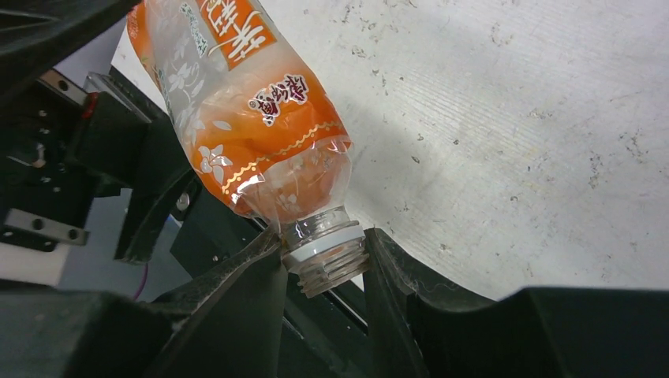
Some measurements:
From the camera's viewpoint, the closer of the point at column 589, row 80 and the point at column 390, row 120 is the point at column 589, row 80.
From the camera's viewpoint, the closer of the point at column 388, row 53 and the point at column 234, row 52 is the point at column 234, row 52.
From the camera's viewpoint, the closer of the point at column 293, row 213 and the point at column 441, row 268 is the point at column 293, row 213.
The camera is separated from the point at column 473, row 163 by 34.2 cm.
The vector from the point at column 441, row 268 to the point at column 293, row 213 has a length of 27.8 cm.
distance from the point at column 473, row 163 to the point at column 234, row 52 is roughly 28.2 cm
Straight-line distance, the point at column 390, row 120 to the point at column 388, row 53: 7.6 cm.
